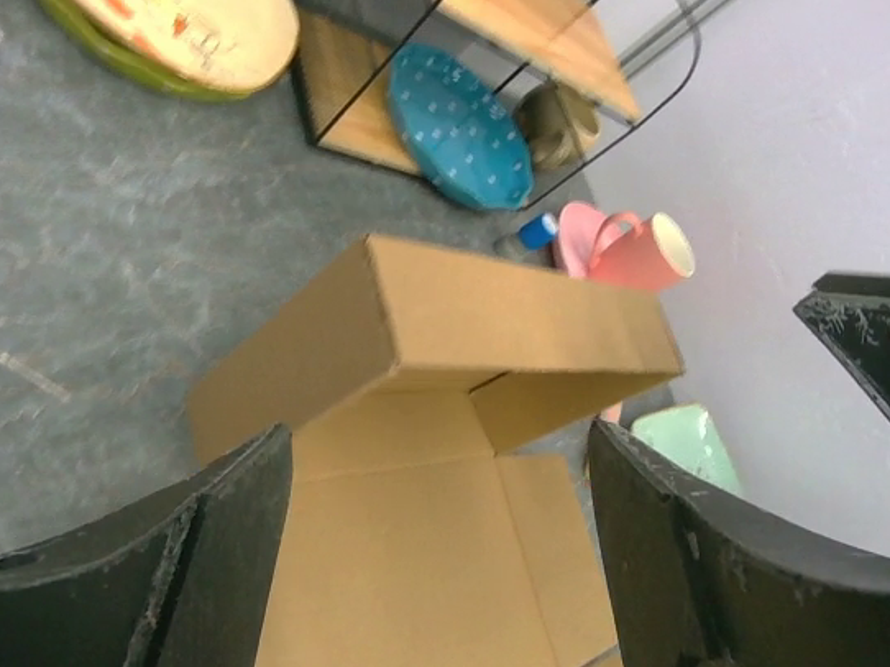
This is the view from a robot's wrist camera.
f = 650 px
Along the tool axis, the box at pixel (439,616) sits beyond the tool tip by 63 millimetres.
